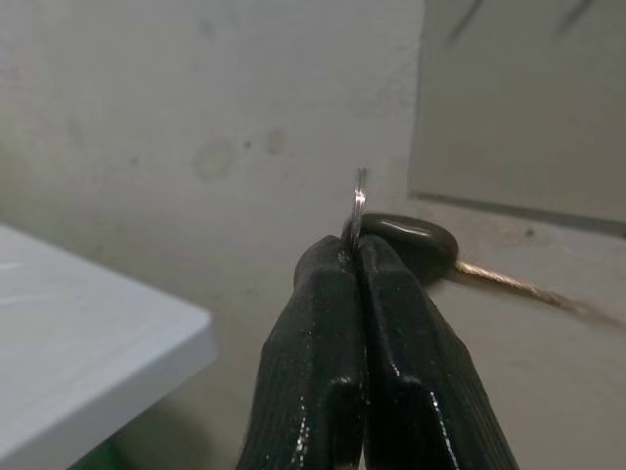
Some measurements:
From the lens, the spot at x=561, y=274 is about 276 mm away.
From the viewpoint of this photo, the spot at x=338, y=45 is 326 mm away.
From the viewpoint of this photo, the spot at x=413, y=282 is 73 mm away.
The spot at x=406, y=79 has a depth from the camera of 299 mm.
From the viewpoint of this photo, the spot at x=234, y=58 is 400 mm away.
The segment joining the spot at x=406, y=79 and the spot at x=413, y=282 has a length of 263 mm.
Straight-line distance, the spot at x=338, y=45 to the spot at x=585, y=396: 330 mm.
